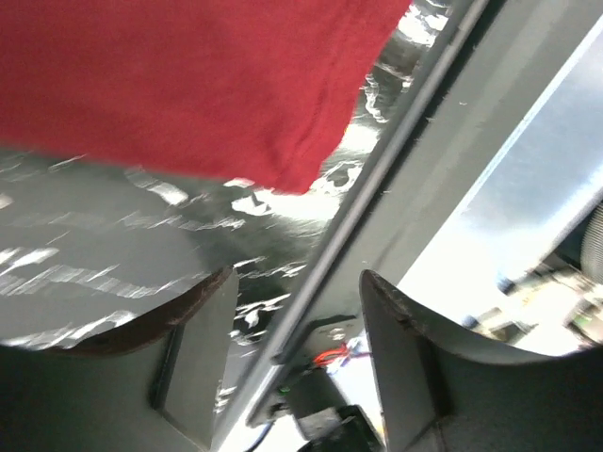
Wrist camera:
### In terms of distance from the camera, does the spot at pixel (217,112) exceed the spot at pixel (567,318)? Return a boolean.
false

### In terms of distance from the camera, does the spot at pixel (158,259) exceed the cloth at (188,85)? Return a boolean.
true

### In terms of distance from the camera, does the spot at pixel (212,234) exceed the spot at pixel (216,305)? Return a boolean.
true

### In terms of distance from the camera, does the spot at pixel (435,309) exceed the spot at pixel (148,50)? Return a boolean.
true

### Taking depth into account, what's the distance between the spot at pixel (217,112) and the cloth at (188,85), in millimetres? No need to be exact. Spell it out.
sixteen millimetres

